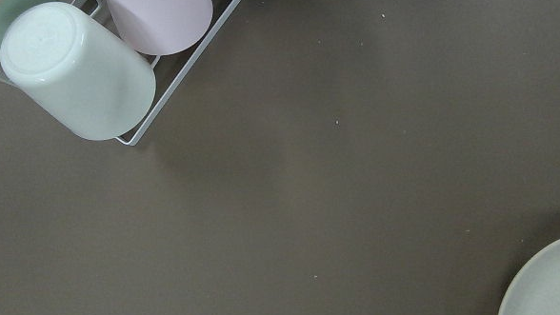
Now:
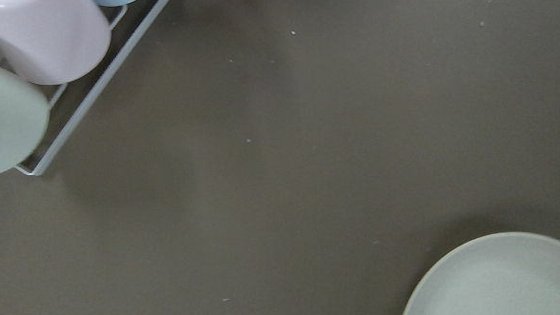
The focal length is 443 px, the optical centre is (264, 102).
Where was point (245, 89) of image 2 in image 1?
[333, 71]
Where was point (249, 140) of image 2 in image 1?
[336, 121]
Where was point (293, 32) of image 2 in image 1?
[383, 15]
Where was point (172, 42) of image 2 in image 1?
[261, 21]
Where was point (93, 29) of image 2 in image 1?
[201, 3]
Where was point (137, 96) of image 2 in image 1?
[226, 74]
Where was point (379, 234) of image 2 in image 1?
[470, 222]
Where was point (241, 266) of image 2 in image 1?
[327, 246]
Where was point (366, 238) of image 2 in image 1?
[456, 226]
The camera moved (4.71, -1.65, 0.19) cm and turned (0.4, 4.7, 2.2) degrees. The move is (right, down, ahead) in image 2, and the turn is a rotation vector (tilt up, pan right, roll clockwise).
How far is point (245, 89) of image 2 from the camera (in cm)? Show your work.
Match in image 1: (333, 71)
Lens distortion: small
Without the rotation = (333, 71) rotated by (-0.4, -4.7, -2.2) degrees = (295, 72)
Parallax in x = 295 - 245 = 50 px
Pixels from centre = 295 - 264 = 31 px
Depth = (focal length × move right - pixels from centre × move ahead) / parallax = (443 × 4.71 - 31 × 0.19) / 50 = (2086.53 - 5.89) / 50 = 2080.64 / 50 = 41.6 cm
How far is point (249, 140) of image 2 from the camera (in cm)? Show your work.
Match in image 1: (336, 121)
Lens distortion: small
Without the rotation = (336, 121) rotated by (-0.4, -4.7, -2.2) degrees = (300, 122)
Parallax in x = 300 - 249 = 51 px
Pixels from centre = 300 - 264 = 36 px
Depth = (focal length × move right - pixels from centre × move ahead) / parallax = (443 × 4.71 - 36 × 0.19) / 51 = (2086.53 - 6.84) / 51 = 2079.69 / 51 = 40.8 cm
